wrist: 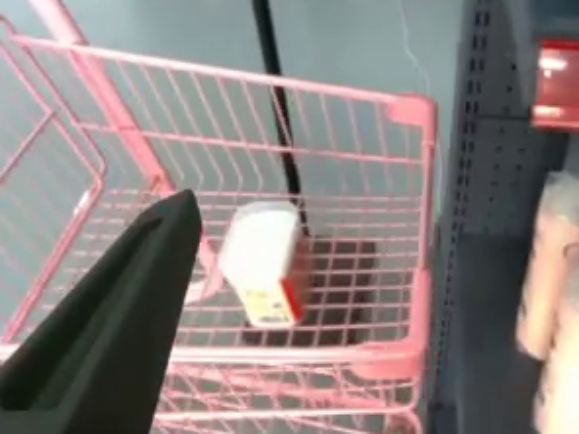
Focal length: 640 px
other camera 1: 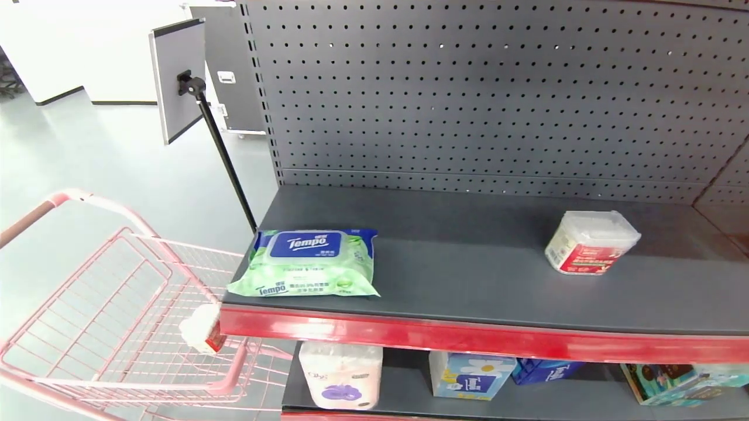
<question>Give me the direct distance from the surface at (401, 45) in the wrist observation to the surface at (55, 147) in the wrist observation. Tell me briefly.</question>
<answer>About 0.983 metres apart.</answer>
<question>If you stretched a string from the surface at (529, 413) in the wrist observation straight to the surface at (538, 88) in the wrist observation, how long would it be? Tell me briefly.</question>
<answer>Best guess: 0.394 metres.</answer>
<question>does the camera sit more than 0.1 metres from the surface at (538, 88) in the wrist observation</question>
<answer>Yes</answer>
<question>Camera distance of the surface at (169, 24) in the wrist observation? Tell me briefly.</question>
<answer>About 2.090 metres from the camera.</answer>
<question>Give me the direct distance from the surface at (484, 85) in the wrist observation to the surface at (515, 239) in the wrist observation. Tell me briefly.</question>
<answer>Approximately 0.208 metres.</answer>
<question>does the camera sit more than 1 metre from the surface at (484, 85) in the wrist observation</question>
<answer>No</answer>
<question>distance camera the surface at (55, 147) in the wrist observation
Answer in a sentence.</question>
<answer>Its depth is about 1.755 metres.</answer>
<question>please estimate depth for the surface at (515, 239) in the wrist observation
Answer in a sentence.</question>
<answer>It's 0.731 metres away.</answer>
